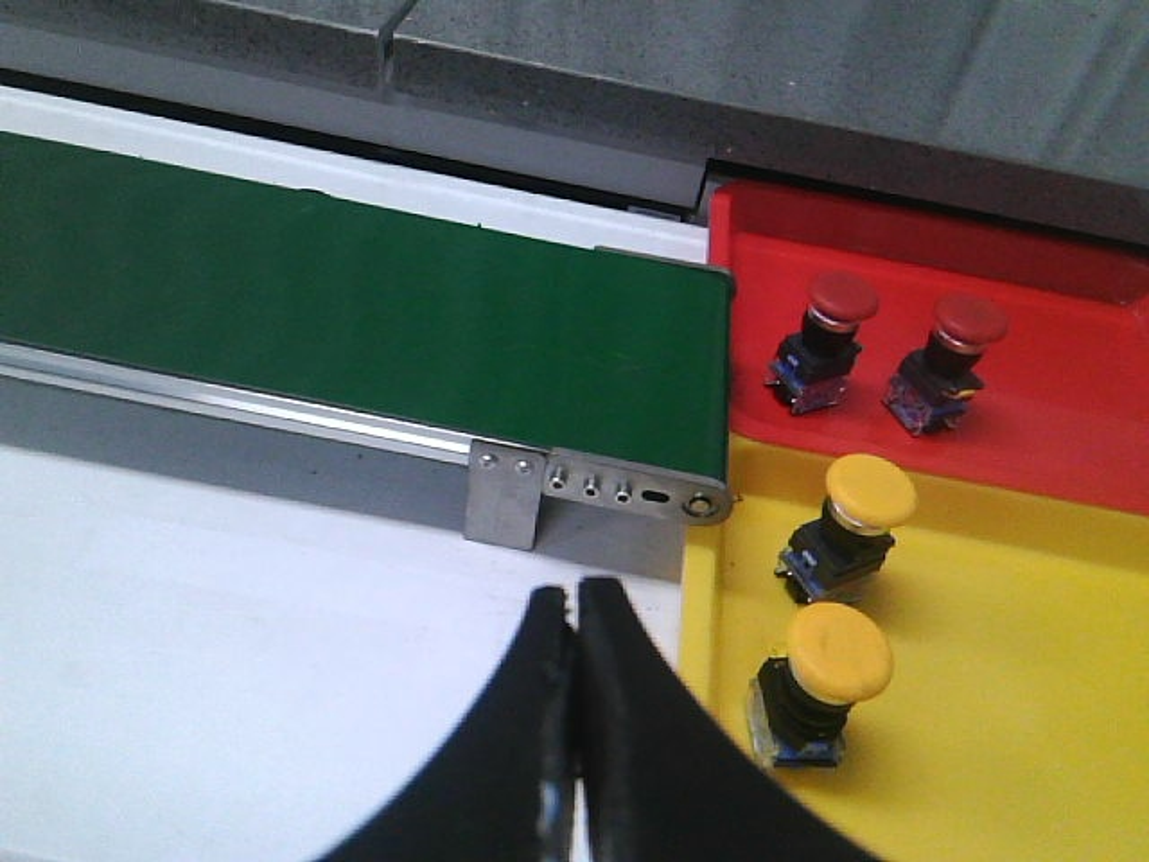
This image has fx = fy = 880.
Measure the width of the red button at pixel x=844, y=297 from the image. 34 millimeters
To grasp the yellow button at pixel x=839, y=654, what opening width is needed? 36 millimeters
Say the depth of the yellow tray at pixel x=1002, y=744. 376 millimeters
